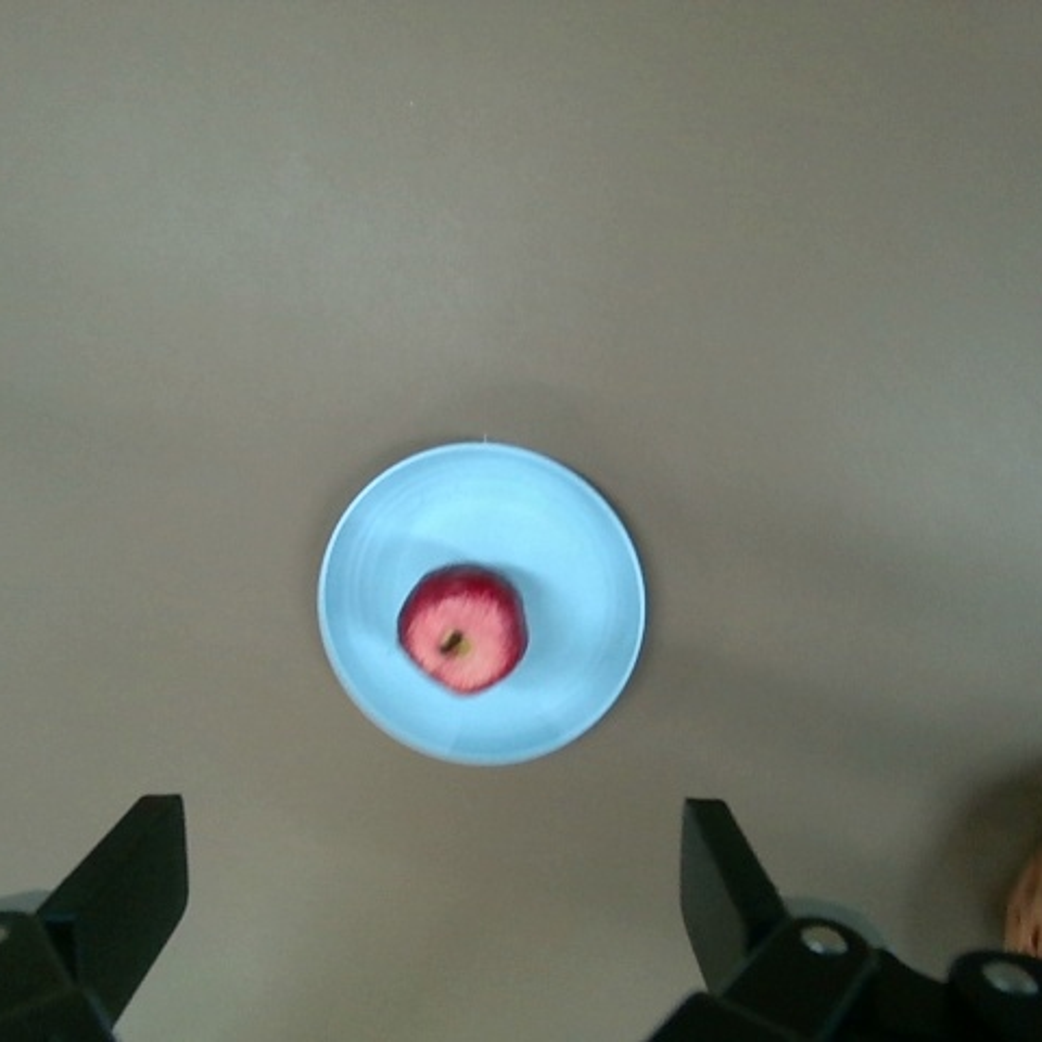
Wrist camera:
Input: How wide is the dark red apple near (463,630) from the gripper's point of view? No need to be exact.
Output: 7 cm
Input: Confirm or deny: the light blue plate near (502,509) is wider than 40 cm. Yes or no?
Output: no
